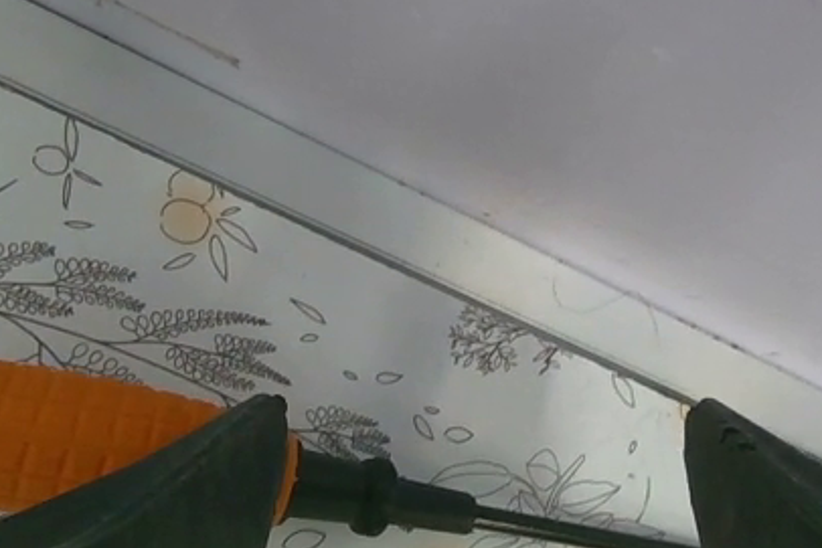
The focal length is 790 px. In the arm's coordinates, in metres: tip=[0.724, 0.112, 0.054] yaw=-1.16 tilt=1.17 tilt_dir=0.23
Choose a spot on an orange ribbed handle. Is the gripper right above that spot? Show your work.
Orange ribbed handle: pixel (7, 435)
Where the gripper would land: (421, 434)
Offset right in the picture ≈ -0.079 m
Offset up in the picture ≈ -0.006 m
Picture right, in the arm's axes = (cos(yaw), sin(yaw)) = (cos(-1.16), sin(-1.16)) = (0.399, -0.917)
Picture up, in the arm's axes = (-sin(yaw), cos(yaw)) = (0.917, 0.399)
Move = offset right × picture right + offset up × picture up = -0.079 × (0.399, -0.917) + (-0.006) × (0.917, 0.399) = (-0.037, 0.070) m
Goal = tip + move = (0.724, 0.112) + (-0.037, 0.070) = (0.687, 0.182) m
Distance to move = √((-0.037)² + 0.070²) = 0.079 m
Lined up (within 0.02 m)? 0.079 ≥ 0.02, so no
